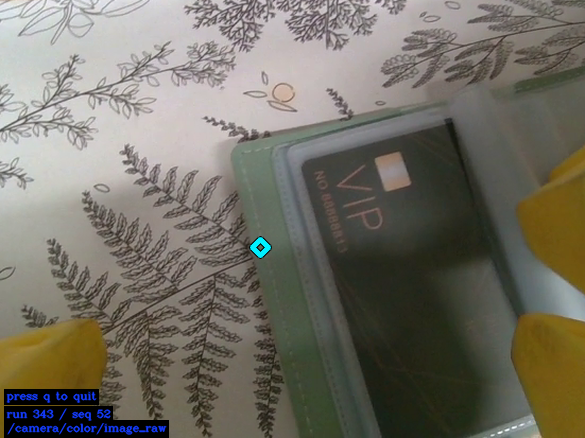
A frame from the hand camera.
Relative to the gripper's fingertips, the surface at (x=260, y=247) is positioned 1.4 centimeters left, 0.0 centimeters up and 3.4 centimeters forward.
